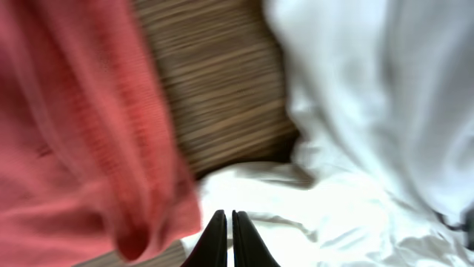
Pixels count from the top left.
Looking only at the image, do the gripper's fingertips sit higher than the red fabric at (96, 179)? no
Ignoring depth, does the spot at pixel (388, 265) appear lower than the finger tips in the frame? yes
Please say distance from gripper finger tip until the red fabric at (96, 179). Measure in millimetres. approx. 59 millimetres
